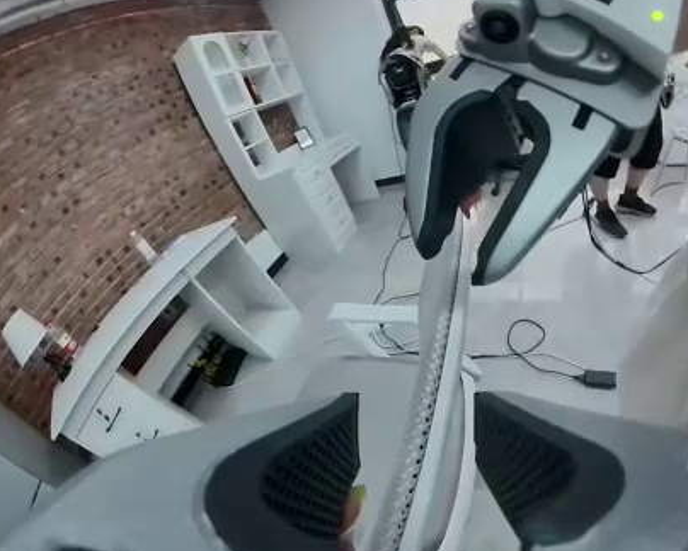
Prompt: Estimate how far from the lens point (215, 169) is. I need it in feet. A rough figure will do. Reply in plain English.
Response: Looks like 6 feet.

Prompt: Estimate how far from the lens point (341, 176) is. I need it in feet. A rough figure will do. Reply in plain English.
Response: Looks like 9 feet.

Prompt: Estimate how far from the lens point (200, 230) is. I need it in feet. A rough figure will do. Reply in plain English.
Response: Looks like 5 feet.

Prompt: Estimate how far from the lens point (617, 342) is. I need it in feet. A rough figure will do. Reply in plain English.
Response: Looks like 2 feet.

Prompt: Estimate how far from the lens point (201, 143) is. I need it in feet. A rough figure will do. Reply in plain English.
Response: Looks like 6 feet.

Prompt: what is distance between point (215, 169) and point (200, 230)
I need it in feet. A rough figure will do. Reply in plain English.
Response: ~2 feet

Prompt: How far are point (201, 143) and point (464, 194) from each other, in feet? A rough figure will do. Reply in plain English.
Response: Approximately 8 feet.

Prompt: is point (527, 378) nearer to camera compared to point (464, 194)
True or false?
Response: false

